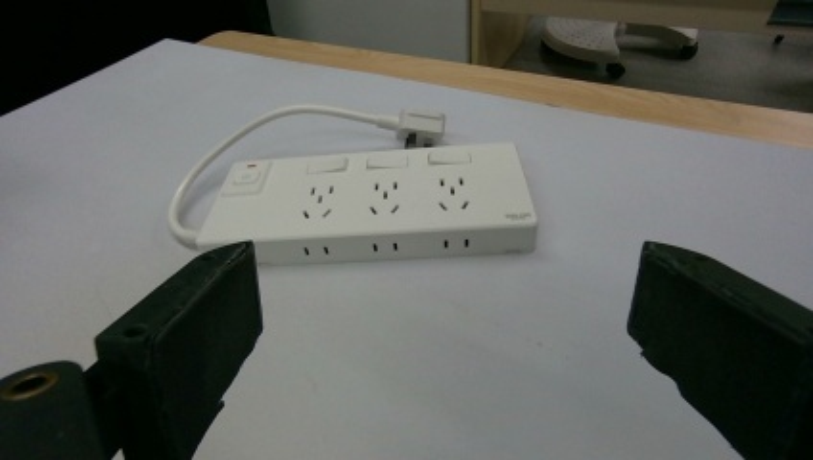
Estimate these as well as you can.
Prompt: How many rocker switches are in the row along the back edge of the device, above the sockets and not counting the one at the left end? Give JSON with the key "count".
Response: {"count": 3}

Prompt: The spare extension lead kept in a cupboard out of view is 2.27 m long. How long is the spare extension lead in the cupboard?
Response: 2.27 m

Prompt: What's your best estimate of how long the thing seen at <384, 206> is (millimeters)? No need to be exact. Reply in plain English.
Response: About 209 mm, I think.

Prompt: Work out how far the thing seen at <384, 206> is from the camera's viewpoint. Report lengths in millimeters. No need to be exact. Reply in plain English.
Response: It's roughly 267 mm from the lens.

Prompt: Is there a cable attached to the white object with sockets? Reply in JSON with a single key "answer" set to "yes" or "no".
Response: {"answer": "yes"}

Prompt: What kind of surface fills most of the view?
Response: A white tabletop

